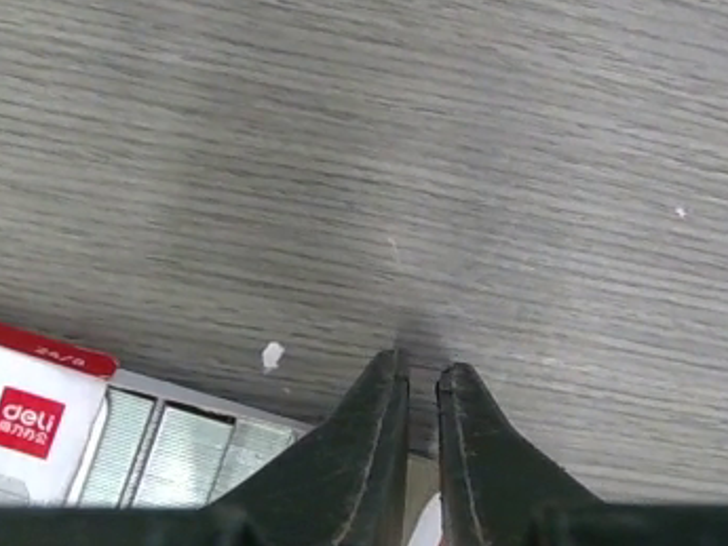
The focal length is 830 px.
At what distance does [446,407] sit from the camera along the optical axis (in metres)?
0.135

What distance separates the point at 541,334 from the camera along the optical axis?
15.6 cm

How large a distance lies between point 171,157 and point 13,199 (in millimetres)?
27

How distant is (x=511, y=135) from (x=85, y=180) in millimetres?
75

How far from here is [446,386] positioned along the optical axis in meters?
0.139

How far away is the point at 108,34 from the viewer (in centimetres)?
14.2

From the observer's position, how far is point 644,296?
15.7cm

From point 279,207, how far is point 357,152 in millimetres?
17

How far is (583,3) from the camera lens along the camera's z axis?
0.480 ft

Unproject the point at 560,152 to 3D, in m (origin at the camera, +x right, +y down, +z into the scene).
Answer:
(0.036, -0.022, 0.151)

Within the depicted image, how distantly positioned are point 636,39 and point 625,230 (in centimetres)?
3.6

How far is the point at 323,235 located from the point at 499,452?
0.063 metres

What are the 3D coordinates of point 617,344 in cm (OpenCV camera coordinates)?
(5.0, 1.4, 15.8)

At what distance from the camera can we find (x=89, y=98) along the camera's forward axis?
143 millimetres

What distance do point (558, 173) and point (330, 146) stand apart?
42 millimetres

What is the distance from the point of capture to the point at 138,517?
0.117 feet

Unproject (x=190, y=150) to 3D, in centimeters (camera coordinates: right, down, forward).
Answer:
(-3.0, -2.1, 14.6)

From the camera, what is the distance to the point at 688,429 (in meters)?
0.162
